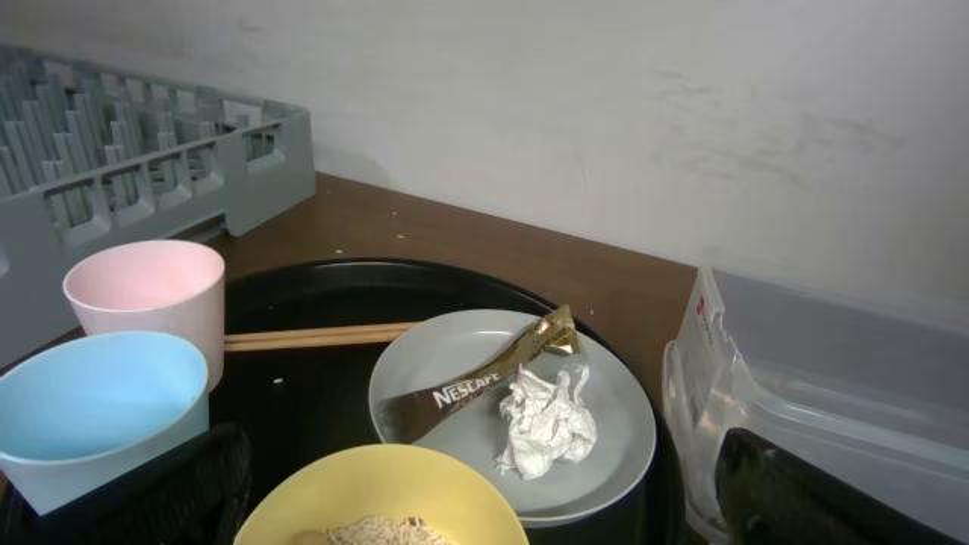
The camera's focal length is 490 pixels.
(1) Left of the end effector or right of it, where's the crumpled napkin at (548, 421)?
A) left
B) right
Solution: B
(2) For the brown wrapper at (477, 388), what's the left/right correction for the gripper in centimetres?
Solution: Left by 0.3 cm.
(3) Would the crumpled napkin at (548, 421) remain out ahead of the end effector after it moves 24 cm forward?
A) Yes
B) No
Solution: B
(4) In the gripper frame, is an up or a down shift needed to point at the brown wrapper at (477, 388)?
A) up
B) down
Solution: B
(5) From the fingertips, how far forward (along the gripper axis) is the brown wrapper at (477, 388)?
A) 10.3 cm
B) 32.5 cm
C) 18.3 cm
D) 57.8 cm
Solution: C
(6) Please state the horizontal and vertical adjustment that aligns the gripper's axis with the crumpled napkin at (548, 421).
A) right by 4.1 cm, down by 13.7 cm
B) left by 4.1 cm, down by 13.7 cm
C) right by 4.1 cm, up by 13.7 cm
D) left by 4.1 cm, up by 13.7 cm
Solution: A
